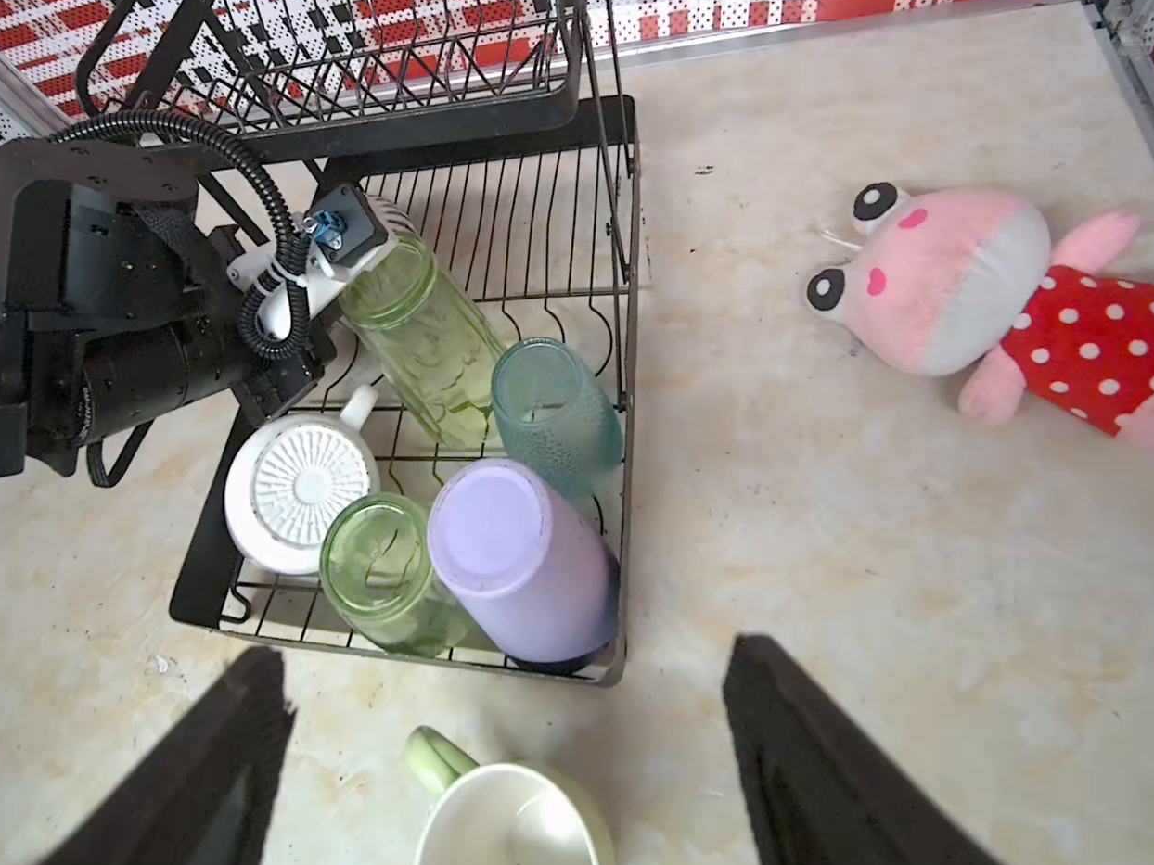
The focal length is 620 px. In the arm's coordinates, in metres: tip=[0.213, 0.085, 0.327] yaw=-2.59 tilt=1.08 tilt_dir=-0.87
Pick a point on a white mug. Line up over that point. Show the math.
White mug: at (516, 839)
Where the gripper would land: (658, 772)
Error right in the picture ≈ -0.079 m
Error up in the picture ≈ -0.029 m
Picture right, in the arm's axes = (cos(yaw), sin(yaw)) = (cos(-2.59), sin(-2.59)) = (-0.852, -0.524)
Picture up, in the arm's axes = (-sin(yaw), cos(yaw)) = (0.524, -0.852)
Move = error right × picture right + error up × picture up = -0.079 × (-0.852, -0.524) + (-0.029) × (0.524, -0.852) = (0.052, 0.066) m
New position = tip + move = (0.213, 0.085) + (0.052, 0.066) = (0.265, 0.151) m
Distance to move = √(0.052² + 0.066²) = 0.084 m
Lined up before the move (within 0.02 m)? 0.084 ≥ 0.02, so no
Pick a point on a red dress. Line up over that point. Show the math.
Red dress: at (1103, 344)
Where the gripper would land: (658, 772)
Error right in the picture ≈ 0.265 m
Error up in the picture ≈ 0.181 m
Picture right, in the arm's axes = (cos(yaw), sin(yaw)) = (cos(-2.59), sin(-2.59)) = (-0.852, -0.524)
Picture up, in the arm's axes = (-sin(yaw), cos(yaw)) = (0.524, -0.852)
Move = error right × picture right + error up × picture up = 0.265 × (-0.852, -0.524) + 0.181 × (0.524, -0.852) = (-0.131, -0.293) m
New position = tip + move = (0.213, 0.085) + (-0.131, -0.293) = (0.082, -0.208) m
Distance to move = √((-0.131)² + (-0.293)²) = 0.321 m
Lined up before the move (within 0.02 m)? 0.321 ≥ 0.02, so no
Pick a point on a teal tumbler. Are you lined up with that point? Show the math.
Teal tumbler: at (553, 406)
Where the gripper would land: (658, 772)
Error right in the picture ≈ -0.028 m
Error up in the picture ≈ 0.156 m
Picture right, in the arm's axes = (cos(yaw), sin(yaw)) = (cos(-2.59), sin(-2.59)) = (-0.852, -0.524)
Picture up, in the arm's axes = (-sin(yaw), cos(yaw)) = (0.524, -0.852)
Move = error right × picture right + error up × picture up = -0.028 × (-0.852, -0.524) + 0.156 × (0.524, -0.852) = (0.106, -0.118) m
New position = tip + move = (0.213, 0.085) + (0.106, -0.118) = (0.319, -0.033) m
Distance to move = √(0.106² + (-0.118)²) = 0.159 m
Lined up (within 0.02 m)? 0.159 ≥ 0.02, so no
